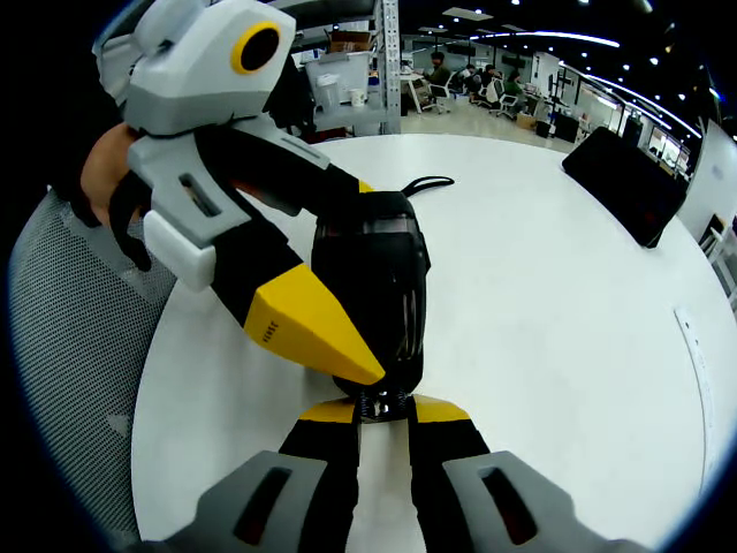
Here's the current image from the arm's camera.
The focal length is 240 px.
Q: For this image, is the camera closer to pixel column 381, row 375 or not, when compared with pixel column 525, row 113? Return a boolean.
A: true
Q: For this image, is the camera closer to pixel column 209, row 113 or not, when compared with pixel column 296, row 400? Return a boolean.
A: true
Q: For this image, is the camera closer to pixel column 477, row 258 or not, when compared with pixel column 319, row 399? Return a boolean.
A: false
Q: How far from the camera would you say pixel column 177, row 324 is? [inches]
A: about 6.3 inches
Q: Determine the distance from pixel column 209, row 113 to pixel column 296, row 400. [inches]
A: about 6.2 inches
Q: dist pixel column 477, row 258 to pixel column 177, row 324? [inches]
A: about 10.4 inches
